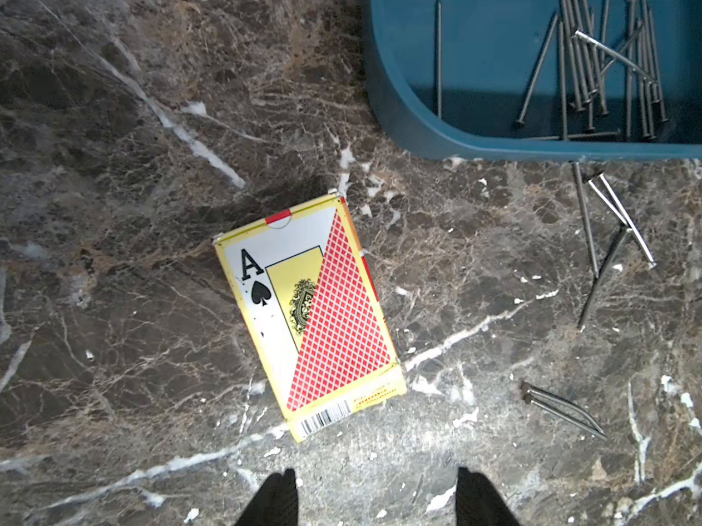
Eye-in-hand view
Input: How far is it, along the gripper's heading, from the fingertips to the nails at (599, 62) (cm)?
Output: 21.2 centimeters
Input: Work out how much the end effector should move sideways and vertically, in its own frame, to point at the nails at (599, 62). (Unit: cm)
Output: 14.3 centimeters to the right, 9.5 centimeters up
